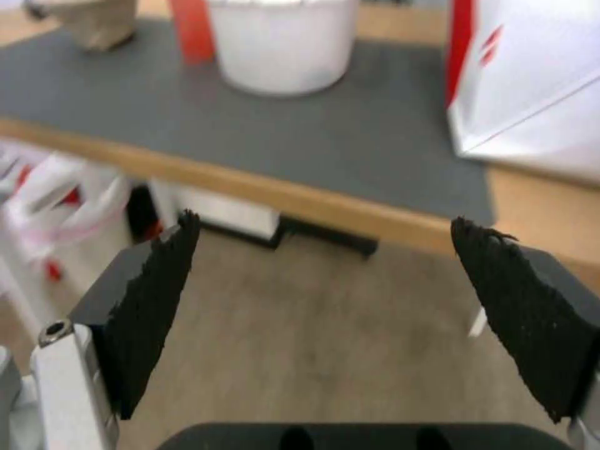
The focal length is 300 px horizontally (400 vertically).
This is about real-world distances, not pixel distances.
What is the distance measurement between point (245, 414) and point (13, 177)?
3.259 ft

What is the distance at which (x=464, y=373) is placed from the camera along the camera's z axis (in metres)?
1.024

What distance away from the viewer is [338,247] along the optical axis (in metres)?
1.371

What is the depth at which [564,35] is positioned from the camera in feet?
0.779

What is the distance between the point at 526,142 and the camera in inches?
10.98

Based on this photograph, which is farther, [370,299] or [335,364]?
[370,299]

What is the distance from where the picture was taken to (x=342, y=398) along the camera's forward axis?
965mm

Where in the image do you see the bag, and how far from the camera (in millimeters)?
(531,81), 258 millimeters

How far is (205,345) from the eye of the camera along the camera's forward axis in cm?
107.0

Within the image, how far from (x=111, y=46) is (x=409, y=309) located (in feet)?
3.630

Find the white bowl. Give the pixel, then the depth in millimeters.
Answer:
[284, 44], 361 millimeters

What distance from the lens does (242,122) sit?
14.43 inches

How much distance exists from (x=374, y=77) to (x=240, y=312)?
34.95 inches

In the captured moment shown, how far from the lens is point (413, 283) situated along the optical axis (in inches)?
49.52

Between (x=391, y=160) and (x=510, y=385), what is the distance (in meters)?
1.018

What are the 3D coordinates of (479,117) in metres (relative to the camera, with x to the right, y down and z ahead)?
(0.169, -0.076, 0.286)

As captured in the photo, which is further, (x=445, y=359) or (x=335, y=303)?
(x=335, y=303)

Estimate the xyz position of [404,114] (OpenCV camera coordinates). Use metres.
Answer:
(0.129, -0.103, 0.377)

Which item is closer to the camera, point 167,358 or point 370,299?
point 167,358
